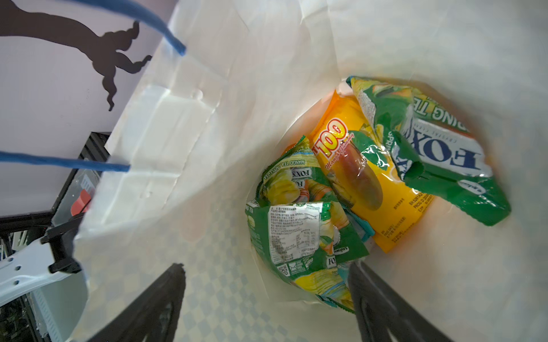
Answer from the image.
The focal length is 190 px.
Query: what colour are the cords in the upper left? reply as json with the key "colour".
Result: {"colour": "blue"}
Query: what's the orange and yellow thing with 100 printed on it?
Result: it's a shiny plastic packet.
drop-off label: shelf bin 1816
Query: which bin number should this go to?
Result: bin 1816
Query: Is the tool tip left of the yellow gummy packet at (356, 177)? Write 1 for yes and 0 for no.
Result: 1
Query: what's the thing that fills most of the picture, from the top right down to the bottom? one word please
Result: bag
